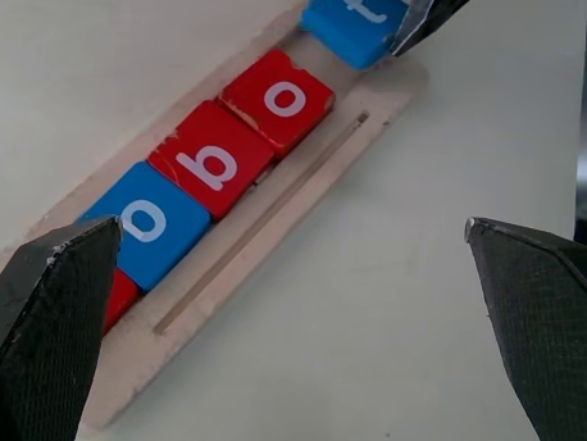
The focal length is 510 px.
- Quick one: the spot at pixel (414, 373) or the spot at pixel (291, 37), which is farther out from the camera? Return JSON.
- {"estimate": "spot at pixel (291, 37)"}
- From the camera's point of view, how much farther is the spot at pixel (374, 30) than the spot at pixel (57, 412)? Report lengths in cm. Return JSON.
- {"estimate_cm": 10.6}
- How far into the scene is the spot at pixel (48, 132), counting from the camera? Report lengths in cm. Return JSON.
- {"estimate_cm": 16.3}
- Work out whether the spot at pixel (50, 372) or the spot at pixel (159, 140) is the more distant one. Return JSON.
- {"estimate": "spot at pixel (159, 140)"}
- Judging from the image, how far is the spot at pixel (57, 412) from the spot at pixel (374, 30)? Report lengths in cm. Return JSON.
- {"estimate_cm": 15.3}
- Tell me how far it is between the spot at pixel (414, 373) and the spot at pixel (48, 132). Report lengths in cm. Return JSON.
- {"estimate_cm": 14.1}
